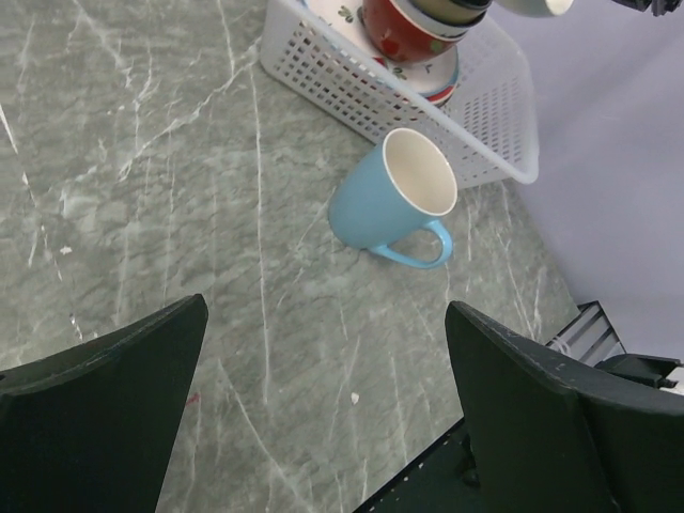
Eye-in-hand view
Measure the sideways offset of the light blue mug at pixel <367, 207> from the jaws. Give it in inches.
right: 1.0
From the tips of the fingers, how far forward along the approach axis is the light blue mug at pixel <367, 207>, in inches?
7.0
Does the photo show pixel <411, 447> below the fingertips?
yes
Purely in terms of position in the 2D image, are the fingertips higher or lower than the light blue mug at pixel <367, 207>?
lower
